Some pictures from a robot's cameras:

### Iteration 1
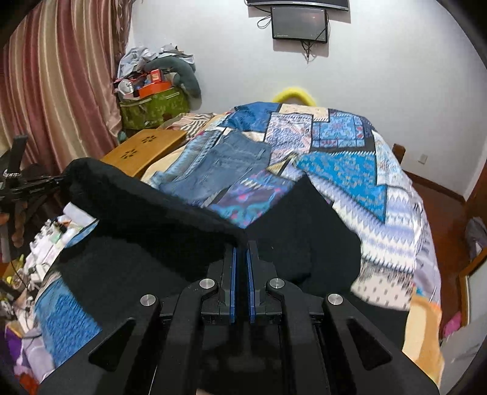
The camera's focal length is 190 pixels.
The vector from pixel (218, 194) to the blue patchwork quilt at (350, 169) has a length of 32.8cm.

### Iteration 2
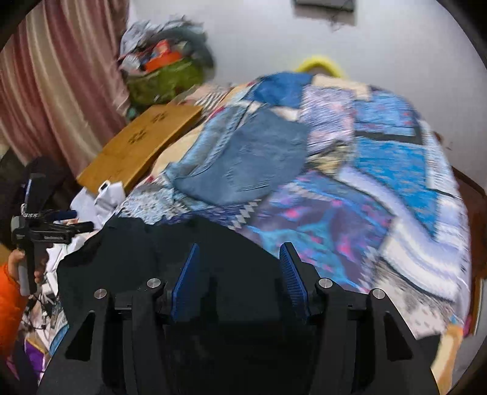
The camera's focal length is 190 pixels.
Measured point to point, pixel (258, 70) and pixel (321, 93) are 99.6cm apart.
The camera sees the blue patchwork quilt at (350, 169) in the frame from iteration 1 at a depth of 40.6cm.
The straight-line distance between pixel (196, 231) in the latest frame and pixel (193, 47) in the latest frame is 153.7cm.
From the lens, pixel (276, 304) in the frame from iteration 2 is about 15.3cm away.
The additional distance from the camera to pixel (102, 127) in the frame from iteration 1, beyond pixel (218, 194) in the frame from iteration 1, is 89.9cm.
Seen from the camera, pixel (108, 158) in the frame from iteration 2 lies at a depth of 57.1cm.
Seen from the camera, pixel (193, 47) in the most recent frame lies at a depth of 107.9cm.
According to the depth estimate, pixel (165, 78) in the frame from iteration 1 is 128.2cm from the camera.
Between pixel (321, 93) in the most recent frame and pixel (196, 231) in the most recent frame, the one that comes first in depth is pixel (196, 231) in the most recent frame.
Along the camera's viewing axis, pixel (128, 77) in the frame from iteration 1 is 133.6cm out.
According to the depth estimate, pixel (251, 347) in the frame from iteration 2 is 12.6cm from the camera.
